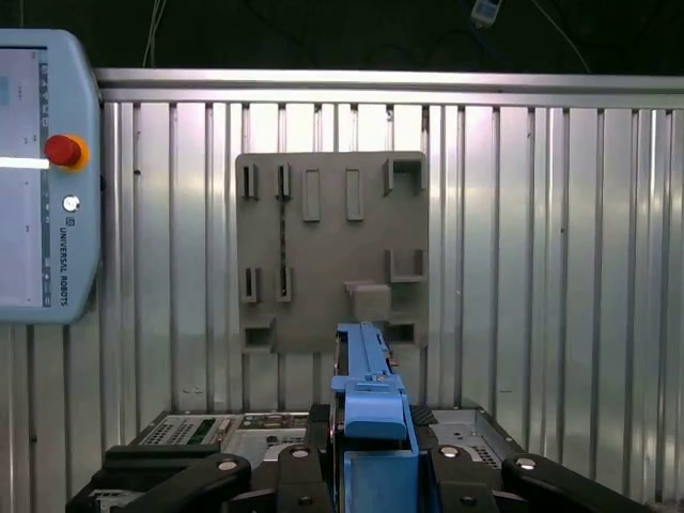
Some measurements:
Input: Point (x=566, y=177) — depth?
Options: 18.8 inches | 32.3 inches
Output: 18.8 inches
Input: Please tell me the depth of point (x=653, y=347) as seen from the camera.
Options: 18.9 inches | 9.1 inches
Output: 18.9 inches
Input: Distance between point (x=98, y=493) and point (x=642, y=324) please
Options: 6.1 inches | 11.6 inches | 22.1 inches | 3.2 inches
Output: 22.1 inches
